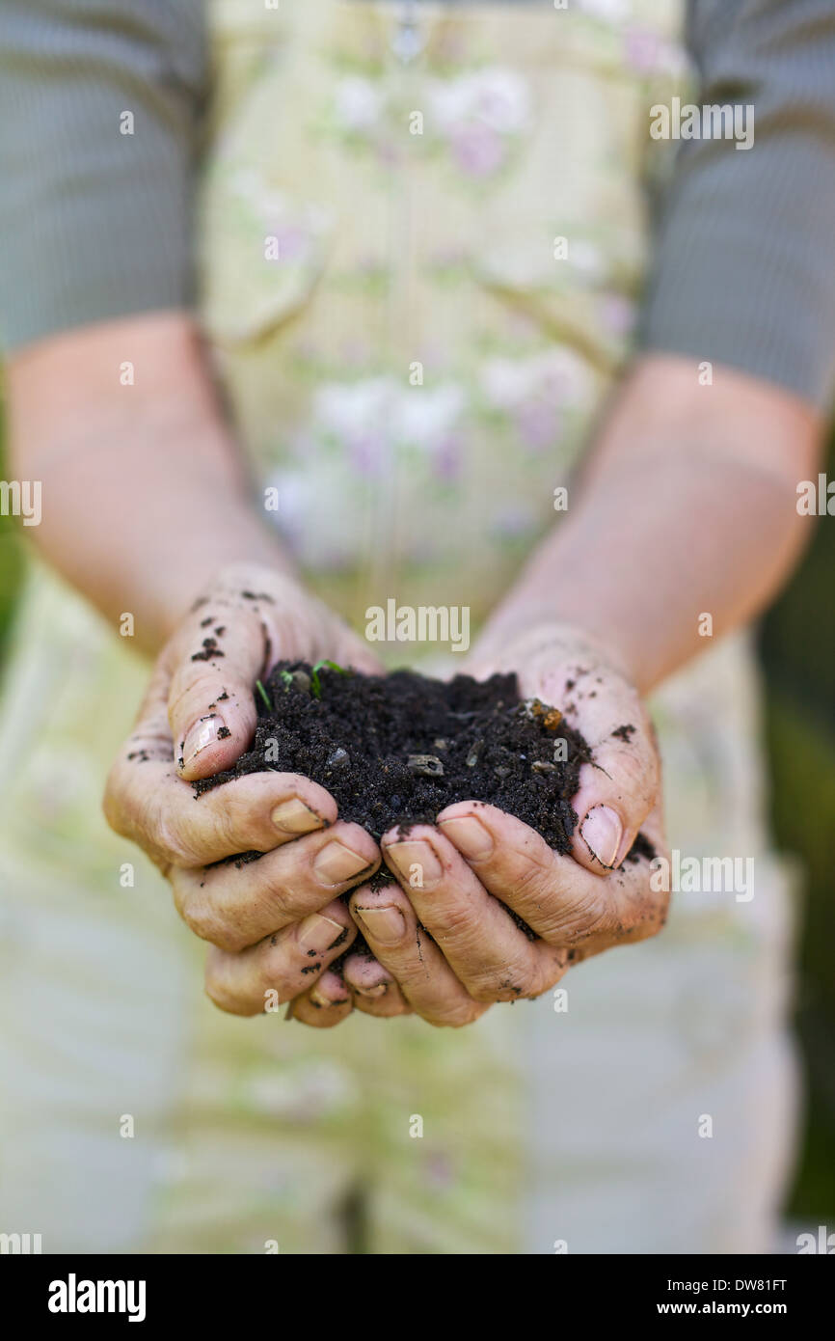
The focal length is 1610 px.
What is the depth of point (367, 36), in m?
0.605
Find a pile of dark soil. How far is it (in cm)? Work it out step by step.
Location: (416, 747)
Edge pixels: (257, 725), (579, 769)
Size in pixels = √((579 - 257)² + (769 - 725)²) = 325 px
Real size ≈ 9.7 cm
Depth = focal length × real size / size in pixels = 1610 × 9.7 / 325 = 48.1 cm
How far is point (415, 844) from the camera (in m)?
0.422
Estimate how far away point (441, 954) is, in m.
0.447
